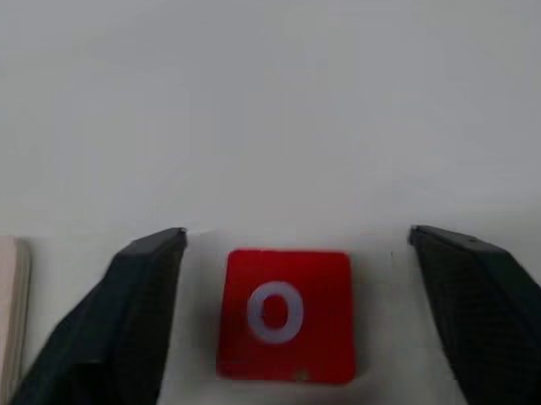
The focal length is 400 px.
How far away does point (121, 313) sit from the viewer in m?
0.063

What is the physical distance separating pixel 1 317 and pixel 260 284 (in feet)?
0.227

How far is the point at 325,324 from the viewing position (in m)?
0.092

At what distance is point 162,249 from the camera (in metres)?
0.081

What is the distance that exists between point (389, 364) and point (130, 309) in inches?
2.51

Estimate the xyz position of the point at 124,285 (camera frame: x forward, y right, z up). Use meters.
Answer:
(0.068, -0.025, -0.014)

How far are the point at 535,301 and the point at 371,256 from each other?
1.79 inches

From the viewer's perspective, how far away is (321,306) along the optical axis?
0.308 ft

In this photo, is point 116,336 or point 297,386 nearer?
point 116,336

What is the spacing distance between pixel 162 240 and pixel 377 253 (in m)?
0.058

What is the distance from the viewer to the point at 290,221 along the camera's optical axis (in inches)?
4.52

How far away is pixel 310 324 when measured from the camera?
9.2cm

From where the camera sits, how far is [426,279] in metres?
0.091

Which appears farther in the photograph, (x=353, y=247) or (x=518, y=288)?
(x=353, y=247)

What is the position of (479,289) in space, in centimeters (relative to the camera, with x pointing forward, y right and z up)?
(7.4, 3.8, -1.6)

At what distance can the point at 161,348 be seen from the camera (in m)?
0.077

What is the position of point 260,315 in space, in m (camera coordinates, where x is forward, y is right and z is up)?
(0.093, -0.002, -0.027)

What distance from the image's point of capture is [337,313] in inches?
3.67

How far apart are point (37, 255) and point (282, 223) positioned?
74 mm

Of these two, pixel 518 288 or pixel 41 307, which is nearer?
pixel 518 288

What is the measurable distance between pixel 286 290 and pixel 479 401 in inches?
1.73
